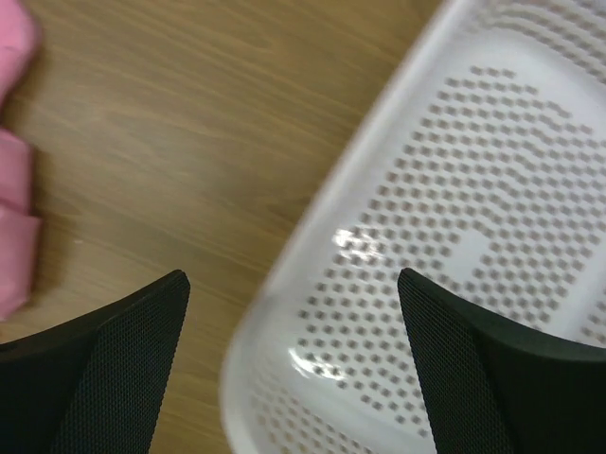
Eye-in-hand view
**Question:** How far forward until the jaws are level with the pink cloth at x=20, y=37?
A) 0.188 m
B) 0.393 m
**Answer:** A) 0.188 m

